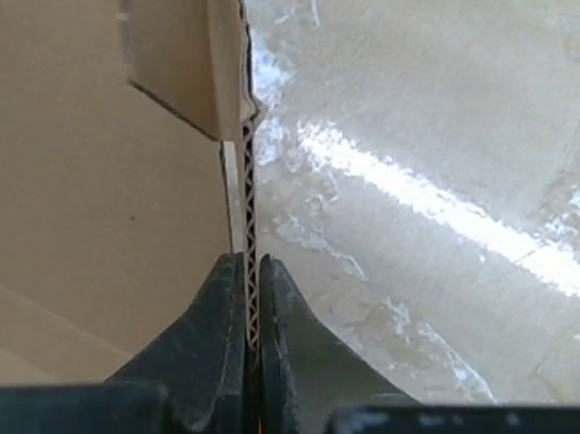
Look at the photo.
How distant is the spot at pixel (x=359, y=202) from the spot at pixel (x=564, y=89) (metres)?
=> 0.106 m
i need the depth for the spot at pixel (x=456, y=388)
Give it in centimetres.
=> 31.5 cm
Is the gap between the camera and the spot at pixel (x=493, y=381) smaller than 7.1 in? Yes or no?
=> no
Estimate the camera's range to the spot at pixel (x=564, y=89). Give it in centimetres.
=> 31.6 cm
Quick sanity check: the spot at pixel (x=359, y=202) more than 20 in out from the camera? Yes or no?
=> no
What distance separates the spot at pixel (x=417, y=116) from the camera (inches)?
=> 12.5 in
